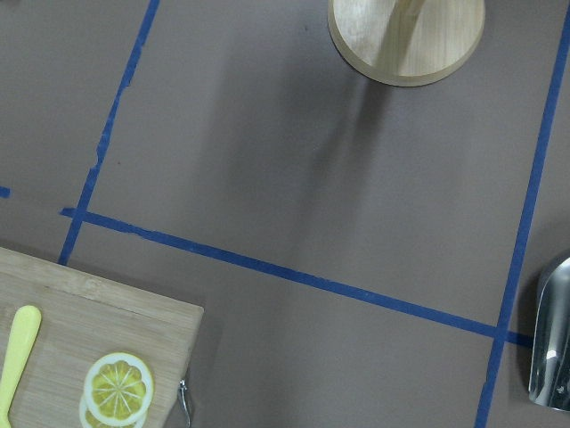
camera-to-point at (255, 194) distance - 38.5 centimeters
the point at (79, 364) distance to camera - 35.2 centimeters
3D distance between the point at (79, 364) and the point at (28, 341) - 4.9 centimeters
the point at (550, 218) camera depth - 37.6 centimeters
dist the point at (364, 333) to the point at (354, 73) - 24.3 centimeters
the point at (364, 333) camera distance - 36.7 centimeters
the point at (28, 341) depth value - 35.2 centimeters
